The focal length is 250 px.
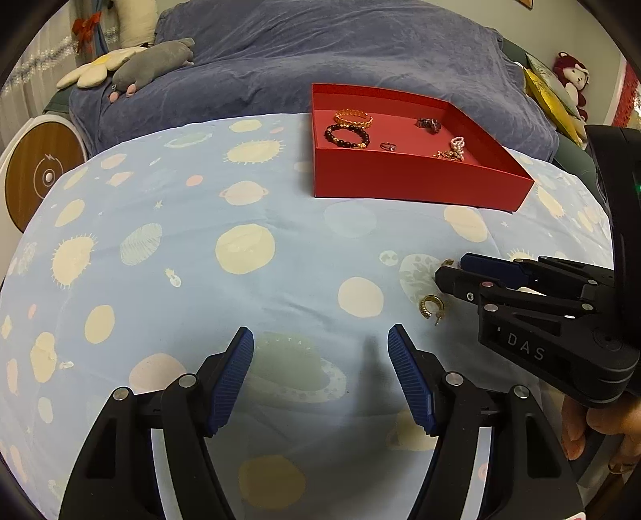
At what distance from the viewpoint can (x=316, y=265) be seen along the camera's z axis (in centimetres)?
16.9

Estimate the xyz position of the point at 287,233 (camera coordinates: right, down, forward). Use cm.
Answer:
(-2.6, -2.7, 18.4)

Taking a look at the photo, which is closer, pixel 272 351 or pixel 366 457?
pixel 366 457

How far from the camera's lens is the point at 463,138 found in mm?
290

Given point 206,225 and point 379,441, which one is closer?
point 379,441

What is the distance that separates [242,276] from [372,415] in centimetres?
11.9

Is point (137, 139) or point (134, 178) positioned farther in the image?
point (137, 139)

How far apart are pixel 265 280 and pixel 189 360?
71 millimetres

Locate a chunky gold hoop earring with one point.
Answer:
(431,307)

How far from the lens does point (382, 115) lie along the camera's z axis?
34.5 centimetres

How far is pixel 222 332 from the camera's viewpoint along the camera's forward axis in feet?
0.451

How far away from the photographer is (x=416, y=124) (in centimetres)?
33.6

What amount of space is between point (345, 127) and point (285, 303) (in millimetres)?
268

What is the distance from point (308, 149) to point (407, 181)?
0.411 ft

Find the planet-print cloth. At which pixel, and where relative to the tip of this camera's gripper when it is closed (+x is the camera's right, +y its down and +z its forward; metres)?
(200, 240), offset (-0.095, -0.057, 0.047)

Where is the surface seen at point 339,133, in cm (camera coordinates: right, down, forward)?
(2.3, -17.8, 29.1)

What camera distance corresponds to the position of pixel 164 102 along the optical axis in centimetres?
58.9

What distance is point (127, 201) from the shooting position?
204 mm

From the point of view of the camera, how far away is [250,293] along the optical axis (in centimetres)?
15.4
